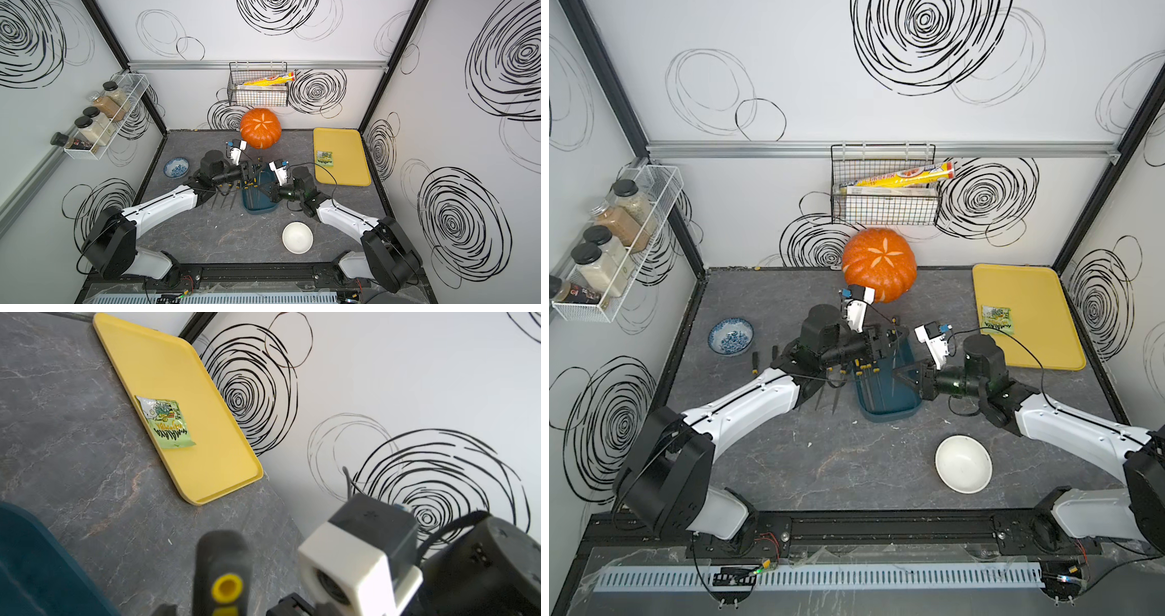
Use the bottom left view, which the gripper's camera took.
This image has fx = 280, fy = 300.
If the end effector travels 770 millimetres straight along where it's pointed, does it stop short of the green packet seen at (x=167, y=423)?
no
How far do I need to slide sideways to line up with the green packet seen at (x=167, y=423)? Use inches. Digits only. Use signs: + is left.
5.4
